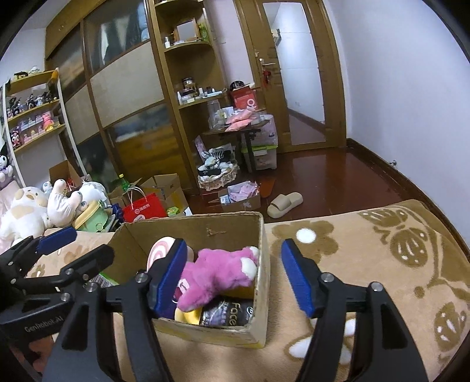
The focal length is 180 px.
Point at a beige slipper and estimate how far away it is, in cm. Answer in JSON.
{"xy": [285, 204], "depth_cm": 100.7}
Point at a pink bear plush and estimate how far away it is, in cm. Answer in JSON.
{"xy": [214, 273], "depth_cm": 15.4}
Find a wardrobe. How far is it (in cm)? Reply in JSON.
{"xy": [123, 88], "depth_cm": 98.1}
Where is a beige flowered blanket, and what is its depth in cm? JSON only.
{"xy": [382, 264], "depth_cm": 19.6}
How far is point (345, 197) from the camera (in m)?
1.068
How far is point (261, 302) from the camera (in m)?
0.146
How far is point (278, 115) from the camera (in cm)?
161.6
